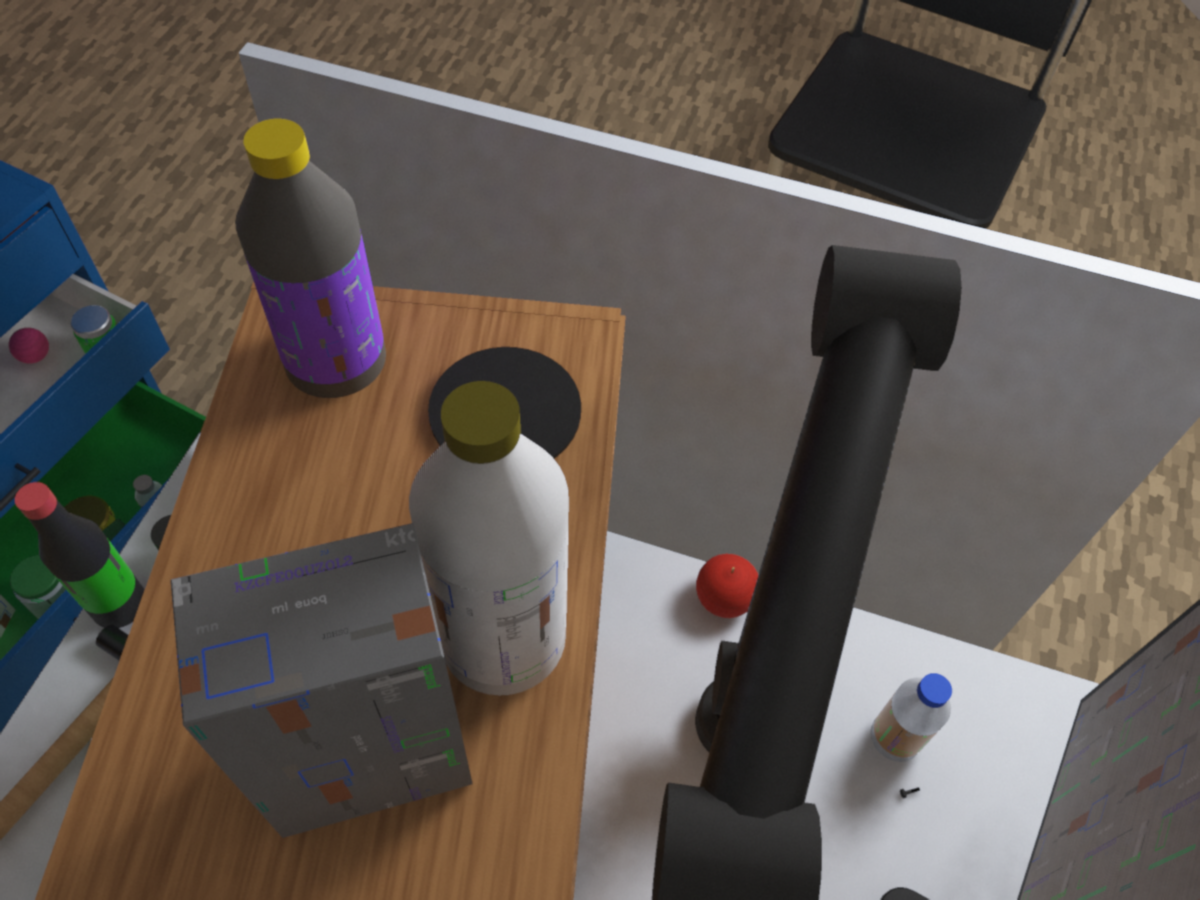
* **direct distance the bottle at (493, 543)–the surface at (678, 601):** 782 millimetres
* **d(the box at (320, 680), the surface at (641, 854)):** 738 millimetres
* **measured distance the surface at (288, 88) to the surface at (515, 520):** 919 millimetres
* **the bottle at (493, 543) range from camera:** 433 millimetres
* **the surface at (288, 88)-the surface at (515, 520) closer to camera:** the surface at (515, 520)
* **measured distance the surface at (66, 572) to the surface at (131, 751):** 575 millimetres
